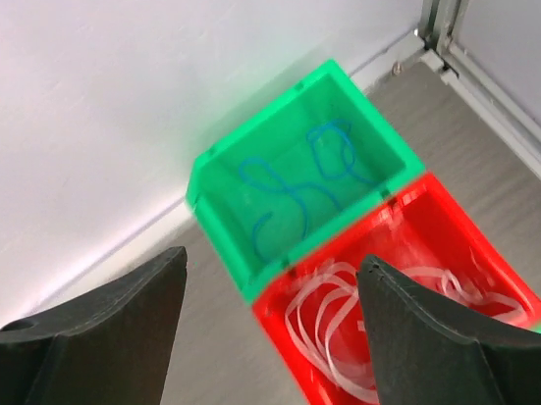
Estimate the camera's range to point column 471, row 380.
It's about 0.062 meters away.
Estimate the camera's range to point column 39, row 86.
It's about 0.225 meters away.
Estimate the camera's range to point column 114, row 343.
It's about 0.085 meters away.
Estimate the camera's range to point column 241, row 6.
It's about 0.259 meters away.
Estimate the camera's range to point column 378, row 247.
It's about 0.341 meters away.
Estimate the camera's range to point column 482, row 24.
It's about 0.353 meters away.
